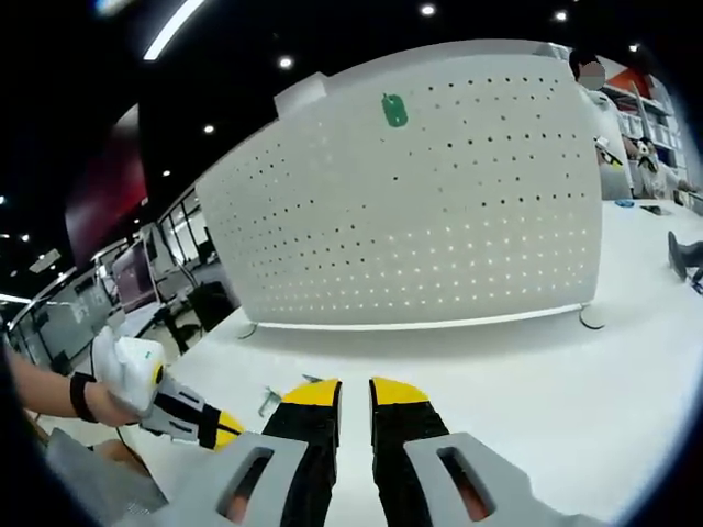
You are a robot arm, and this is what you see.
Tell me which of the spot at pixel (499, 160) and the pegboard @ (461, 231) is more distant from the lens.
pegboard @ (461, 231)
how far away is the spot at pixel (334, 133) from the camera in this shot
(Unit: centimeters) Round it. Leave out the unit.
27
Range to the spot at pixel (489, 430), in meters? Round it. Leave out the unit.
0.16
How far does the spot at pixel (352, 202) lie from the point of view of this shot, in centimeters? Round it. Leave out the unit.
31
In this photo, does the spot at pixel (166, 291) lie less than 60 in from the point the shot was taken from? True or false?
false
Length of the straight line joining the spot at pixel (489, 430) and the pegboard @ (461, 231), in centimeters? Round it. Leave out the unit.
24
